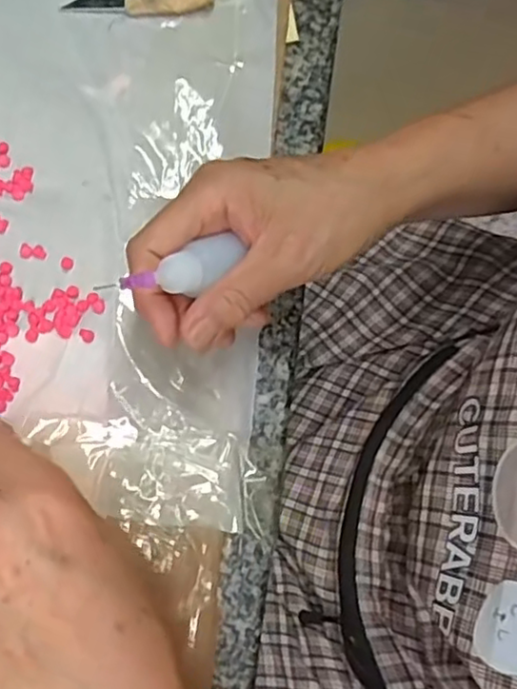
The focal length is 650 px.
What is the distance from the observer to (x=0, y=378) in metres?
0.305

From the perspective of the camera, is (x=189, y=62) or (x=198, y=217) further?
(x=189, y=62)

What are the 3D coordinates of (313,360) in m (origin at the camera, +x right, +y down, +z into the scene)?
(0.036, 0.012, 0.481)

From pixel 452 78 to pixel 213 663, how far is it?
1.698m

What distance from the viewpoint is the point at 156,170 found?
1.150 ft

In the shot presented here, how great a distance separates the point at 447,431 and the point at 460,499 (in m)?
0.031

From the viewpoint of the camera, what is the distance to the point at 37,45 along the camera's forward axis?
1.168ft

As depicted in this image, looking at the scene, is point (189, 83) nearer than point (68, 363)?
No

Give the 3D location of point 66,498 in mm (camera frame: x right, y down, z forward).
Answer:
(-71, 56, 225)

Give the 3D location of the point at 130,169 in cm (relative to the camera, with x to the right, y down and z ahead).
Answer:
(-7.1, -9.4, 34.6)

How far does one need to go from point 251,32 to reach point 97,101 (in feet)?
0.322

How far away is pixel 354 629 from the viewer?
36.8cm

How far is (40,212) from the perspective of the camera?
0.332 meters

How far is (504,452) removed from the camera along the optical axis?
27.7 cm

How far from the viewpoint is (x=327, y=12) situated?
1.312ft

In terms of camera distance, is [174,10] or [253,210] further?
[174,10]

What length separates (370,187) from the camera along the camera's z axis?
278 mm

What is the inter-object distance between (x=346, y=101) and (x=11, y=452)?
162.2 centimetres

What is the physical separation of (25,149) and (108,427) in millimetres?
160

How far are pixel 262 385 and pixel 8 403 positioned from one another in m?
0.129

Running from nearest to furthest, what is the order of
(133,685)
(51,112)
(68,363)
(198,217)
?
1. (133,685)
2. (198,217)
3. (68,363)
4. (51,112)

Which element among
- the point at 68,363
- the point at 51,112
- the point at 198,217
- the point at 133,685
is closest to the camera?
the point at 133,685

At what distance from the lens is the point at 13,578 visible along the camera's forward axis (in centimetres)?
20.9
